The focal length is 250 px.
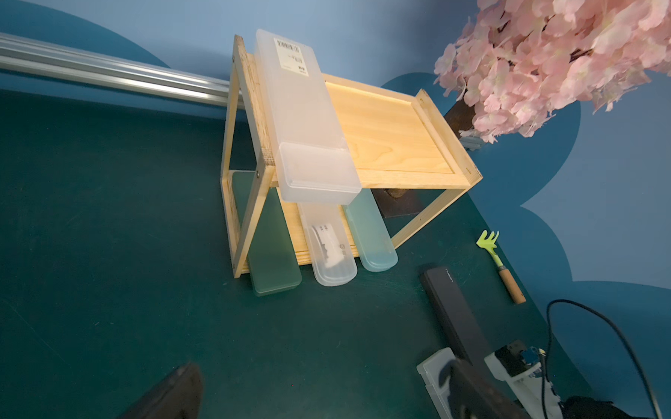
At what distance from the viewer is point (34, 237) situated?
286 mm

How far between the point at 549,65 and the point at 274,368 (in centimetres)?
49.5

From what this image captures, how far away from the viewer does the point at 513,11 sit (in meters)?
0.302

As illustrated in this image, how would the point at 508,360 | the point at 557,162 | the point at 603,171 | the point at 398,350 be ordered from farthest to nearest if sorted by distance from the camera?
the point at 557,162
the point at 603,171
the point at 398,350
the point at 508,360

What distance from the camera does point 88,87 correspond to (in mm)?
399

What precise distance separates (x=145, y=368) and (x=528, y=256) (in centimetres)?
87.0

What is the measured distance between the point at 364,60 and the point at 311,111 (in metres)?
0.387

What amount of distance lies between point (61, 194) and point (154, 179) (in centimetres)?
10.6

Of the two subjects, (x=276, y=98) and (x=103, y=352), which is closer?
(x=276, y=98)

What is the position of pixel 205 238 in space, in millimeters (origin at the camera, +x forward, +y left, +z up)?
(371, 196, -42)

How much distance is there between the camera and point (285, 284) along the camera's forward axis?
13.58 inches

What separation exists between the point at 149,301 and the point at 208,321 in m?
0.075

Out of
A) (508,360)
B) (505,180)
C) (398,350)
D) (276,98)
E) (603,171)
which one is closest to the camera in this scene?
(276,98)

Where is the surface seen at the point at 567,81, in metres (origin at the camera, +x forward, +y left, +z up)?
(0.313, -0.275, 0.143)

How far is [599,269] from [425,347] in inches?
19.29

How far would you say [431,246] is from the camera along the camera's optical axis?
0.576m

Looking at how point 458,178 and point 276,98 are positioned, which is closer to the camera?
point 276,98

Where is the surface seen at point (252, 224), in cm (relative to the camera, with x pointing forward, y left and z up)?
(26.4, 8.9, -1.6)

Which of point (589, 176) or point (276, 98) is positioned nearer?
point (276, 98)

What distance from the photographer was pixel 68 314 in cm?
26.7

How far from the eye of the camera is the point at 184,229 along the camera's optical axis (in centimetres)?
36.5

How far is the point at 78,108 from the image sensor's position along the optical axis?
0.387m

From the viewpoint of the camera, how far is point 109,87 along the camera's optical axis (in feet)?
1.338
